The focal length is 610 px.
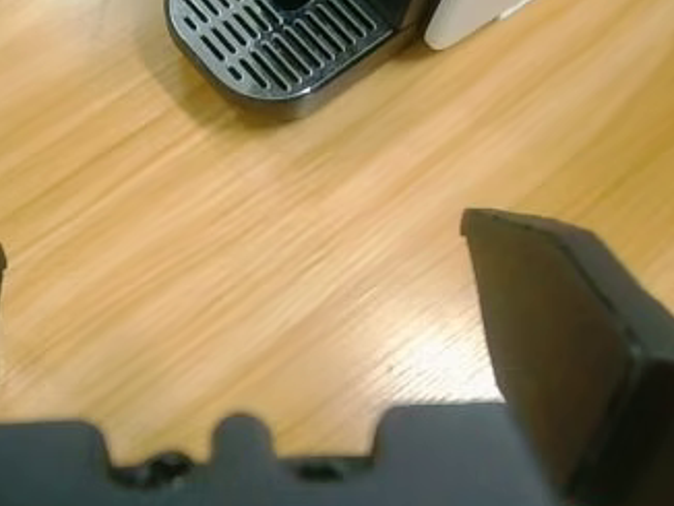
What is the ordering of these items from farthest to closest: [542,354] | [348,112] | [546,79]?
[546,79] → [348,112] → [542,354]

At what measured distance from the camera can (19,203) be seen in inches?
9.50

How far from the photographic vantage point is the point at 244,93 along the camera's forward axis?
25.6 centimetres

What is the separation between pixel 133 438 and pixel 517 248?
170mm

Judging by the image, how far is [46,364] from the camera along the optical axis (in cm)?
22.3

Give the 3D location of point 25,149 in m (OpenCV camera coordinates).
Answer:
(-0.133, -0.045, 0.249)

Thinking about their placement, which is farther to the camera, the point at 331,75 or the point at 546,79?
the point at 546,79

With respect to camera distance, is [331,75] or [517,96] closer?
[331,75]

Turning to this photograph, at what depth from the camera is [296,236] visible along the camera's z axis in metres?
0.262

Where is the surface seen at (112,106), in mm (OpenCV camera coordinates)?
(-99, -66, 265)

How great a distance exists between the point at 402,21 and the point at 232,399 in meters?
0.171

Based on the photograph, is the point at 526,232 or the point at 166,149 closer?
the point at 526,232

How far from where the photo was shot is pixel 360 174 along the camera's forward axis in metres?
0.278

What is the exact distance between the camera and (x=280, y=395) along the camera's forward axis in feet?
0.782

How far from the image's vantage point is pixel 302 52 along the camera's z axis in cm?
26.6

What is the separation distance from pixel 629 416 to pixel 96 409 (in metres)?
0.193

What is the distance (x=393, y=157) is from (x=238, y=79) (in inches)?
3.01

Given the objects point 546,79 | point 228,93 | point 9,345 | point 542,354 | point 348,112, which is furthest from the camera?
point 546,79

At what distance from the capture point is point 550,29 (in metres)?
0.323

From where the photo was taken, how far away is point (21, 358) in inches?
8.71

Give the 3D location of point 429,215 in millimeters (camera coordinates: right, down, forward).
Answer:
(39, -16, 277)

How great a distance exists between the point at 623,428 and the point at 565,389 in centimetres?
1.0

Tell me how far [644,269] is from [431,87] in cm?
12.0
